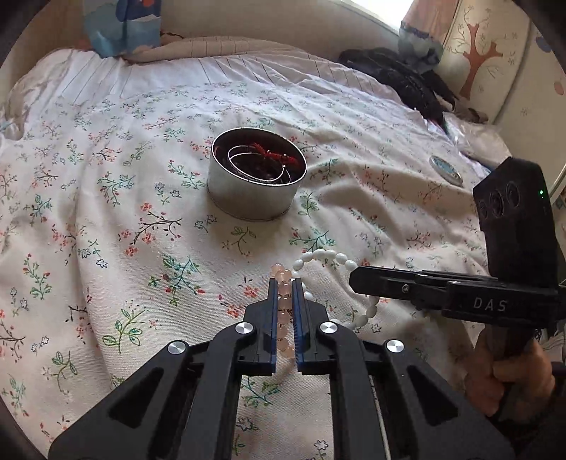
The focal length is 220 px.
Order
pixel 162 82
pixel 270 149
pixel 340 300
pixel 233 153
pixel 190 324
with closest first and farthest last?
pixel 190 324 < pixel 340 300 < pixel 233 153 < pixel 270 149 < pixel 162 82

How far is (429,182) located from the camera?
27.8cm

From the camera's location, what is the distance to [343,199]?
9.75 inches

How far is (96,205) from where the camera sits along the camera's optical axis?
0.510ft

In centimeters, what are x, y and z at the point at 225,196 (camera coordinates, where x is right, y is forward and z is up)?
(-5.2, 19.8, 3.2)

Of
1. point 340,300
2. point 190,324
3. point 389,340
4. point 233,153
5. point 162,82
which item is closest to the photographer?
point 389,340

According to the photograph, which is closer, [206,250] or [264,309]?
[264,309]

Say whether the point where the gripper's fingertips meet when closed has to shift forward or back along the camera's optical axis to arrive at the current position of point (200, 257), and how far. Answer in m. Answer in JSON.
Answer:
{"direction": "forward", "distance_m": 0.036}

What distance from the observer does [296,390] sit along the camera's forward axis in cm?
11.4

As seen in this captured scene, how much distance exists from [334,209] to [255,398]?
0.202 m

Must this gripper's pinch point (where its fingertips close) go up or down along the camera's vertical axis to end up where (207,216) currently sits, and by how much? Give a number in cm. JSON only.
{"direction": "up", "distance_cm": 4.8}

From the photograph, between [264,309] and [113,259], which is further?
[113,259]

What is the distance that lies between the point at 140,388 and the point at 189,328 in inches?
3.40

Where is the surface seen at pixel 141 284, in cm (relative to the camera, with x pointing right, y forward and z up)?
(-10.3, 13.5, -4.0)

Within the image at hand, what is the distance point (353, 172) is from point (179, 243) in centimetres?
21.1

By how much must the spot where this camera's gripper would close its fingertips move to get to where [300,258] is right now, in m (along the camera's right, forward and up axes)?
(0.017, 0.057, 0.011)

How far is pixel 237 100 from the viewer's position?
1.215 feet

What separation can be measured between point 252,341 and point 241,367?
0.012m

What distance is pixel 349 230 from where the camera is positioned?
0.726 feet

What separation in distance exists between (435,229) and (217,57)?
31.87 inches

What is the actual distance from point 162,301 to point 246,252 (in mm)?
81

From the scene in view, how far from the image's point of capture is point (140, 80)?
0.406m

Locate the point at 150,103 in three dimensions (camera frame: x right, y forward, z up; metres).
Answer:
(-0.251, 0.310, 0.244)

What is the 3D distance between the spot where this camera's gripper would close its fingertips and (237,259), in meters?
0.060

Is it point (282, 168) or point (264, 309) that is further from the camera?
point (282, 168)

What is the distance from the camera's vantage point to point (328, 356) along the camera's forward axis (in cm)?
6.9

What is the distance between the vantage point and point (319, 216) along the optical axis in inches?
9.15
